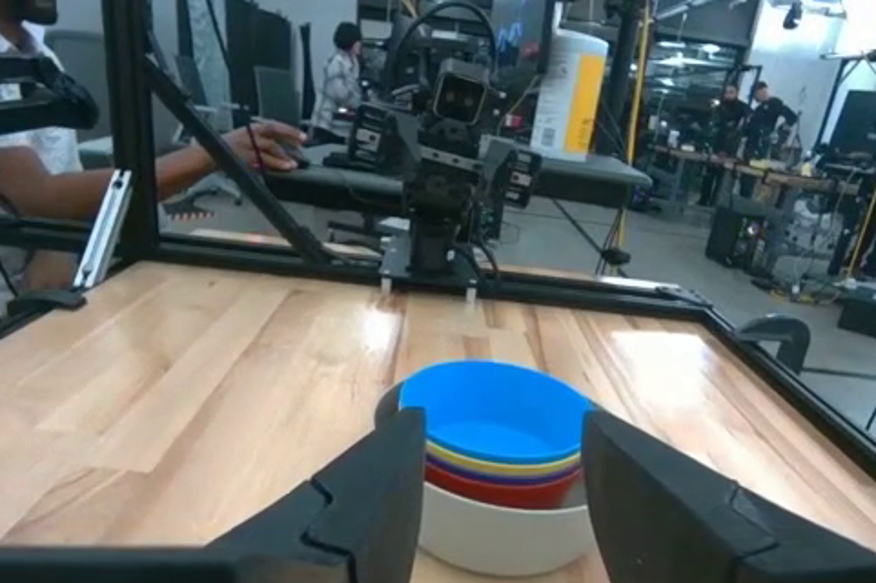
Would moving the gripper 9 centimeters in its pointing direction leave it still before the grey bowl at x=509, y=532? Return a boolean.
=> true
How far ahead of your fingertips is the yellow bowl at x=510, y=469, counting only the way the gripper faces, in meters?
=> About 0.170 meters along the axis.
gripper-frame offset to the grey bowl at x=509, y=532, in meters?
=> You'd move 0.014 meters to the right, 0.141 meters down and 0.141 meters forward.
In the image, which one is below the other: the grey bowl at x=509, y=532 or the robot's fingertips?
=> In the image, the grey bowl at x=509, y=532 is below the robot's fingertips.
